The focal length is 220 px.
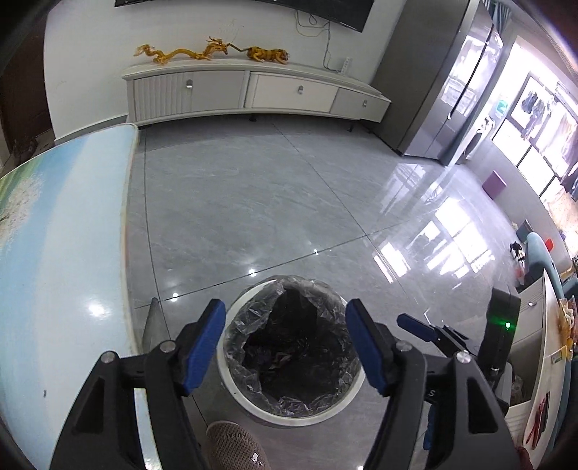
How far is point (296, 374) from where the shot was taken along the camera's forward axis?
1.328 ft

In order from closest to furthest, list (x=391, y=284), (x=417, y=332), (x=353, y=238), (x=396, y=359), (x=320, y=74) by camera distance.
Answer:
1. (x=396, y=359)
2. (x=417, y=332)
3. (x=391, y=284)
4. (x=353, y=238)
5. (x=320, y=74)

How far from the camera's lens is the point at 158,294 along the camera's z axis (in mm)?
549

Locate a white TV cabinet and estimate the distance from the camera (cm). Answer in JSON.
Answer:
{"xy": [253, 90], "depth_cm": 98.1}

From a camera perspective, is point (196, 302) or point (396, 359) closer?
point (396, 359)

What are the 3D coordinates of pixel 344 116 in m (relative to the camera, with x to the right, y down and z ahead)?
(0.421, -0.922, 1.384)

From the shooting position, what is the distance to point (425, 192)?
1.339 meters

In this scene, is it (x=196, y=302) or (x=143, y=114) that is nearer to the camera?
(x=196, y=302)

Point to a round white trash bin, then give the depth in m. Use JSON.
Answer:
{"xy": [235, 383], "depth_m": 0.261}

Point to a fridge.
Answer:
(452, 90)

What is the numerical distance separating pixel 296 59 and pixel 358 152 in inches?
31.33

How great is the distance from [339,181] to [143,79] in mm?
1096

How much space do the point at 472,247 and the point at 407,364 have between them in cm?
166.6

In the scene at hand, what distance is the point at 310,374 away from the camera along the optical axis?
1.220 feet

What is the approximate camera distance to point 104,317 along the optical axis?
0.339 ft

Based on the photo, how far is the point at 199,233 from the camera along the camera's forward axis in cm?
70.0

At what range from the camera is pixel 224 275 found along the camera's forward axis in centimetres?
64.0

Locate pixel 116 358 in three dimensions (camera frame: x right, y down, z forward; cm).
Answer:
(-6.8, 4.6, 6.0)

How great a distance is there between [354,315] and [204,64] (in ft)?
3.778

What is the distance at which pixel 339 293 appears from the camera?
69.9 cm
